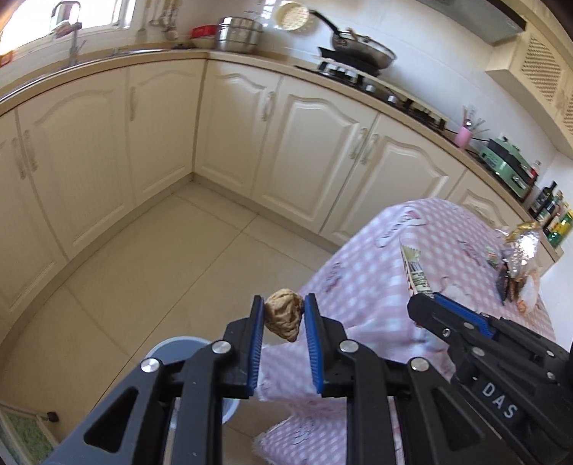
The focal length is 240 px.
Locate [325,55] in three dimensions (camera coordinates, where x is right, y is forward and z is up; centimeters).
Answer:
(17.1, 80.0, 77.5)

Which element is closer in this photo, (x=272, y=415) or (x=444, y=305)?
(x=444, y=305)

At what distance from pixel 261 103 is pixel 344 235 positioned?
71.6cm

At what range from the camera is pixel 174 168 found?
1100 millimetres

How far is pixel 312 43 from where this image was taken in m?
1.062

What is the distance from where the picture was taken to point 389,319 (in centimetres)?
18.8

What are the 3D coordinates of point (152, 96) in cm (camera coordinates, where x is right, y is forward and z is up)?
(-52.4, 70.1, 54.7)

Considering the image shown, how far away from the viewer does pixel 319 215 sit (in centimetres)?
110.5

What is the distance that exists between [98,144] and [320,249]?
112.6cm

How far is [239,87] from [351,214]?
0.762 meters

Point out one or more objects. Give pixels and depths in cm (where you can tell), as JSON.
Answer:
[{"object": "foil bag", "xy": [516, 255]}, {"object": "stove", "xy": [352, 77], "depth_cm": 91.2}, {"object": "crumpled brown paper wad", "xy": [284, 313], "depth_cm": 11.4}, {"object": "pink checked table", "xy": [379, 255], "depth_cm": 29.3}, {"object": "wrapper", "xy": [415, 272], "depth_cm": 16.8}]

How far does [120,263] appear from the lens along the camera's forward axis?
82.2 cm

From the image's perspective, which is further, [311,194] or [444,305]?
[311,194]

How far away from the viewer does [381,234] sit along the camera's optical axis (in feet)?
1.054

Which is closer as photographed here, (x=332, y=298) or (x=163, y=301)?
(x=332, y=298)

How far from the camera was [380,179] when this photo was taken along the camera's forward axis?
34.68 inches

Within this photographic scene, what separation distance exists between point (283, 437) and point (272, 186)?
1010 millimetres

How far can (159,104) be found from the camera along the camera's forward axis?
0.760 metres
